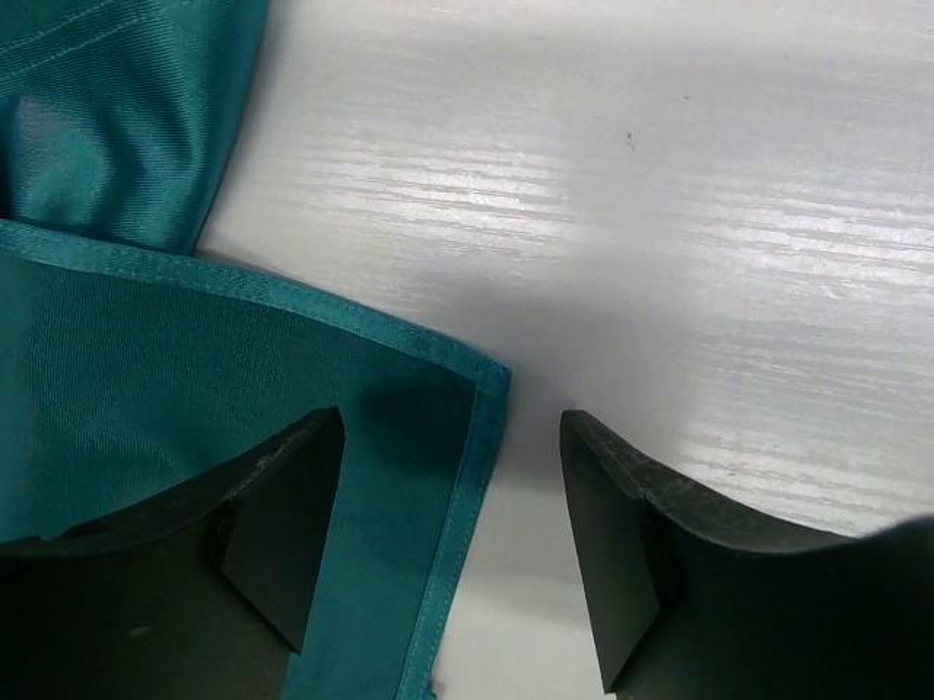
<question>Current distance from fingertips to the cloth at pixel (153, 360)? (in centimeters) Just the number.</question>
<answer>8.8</answer>
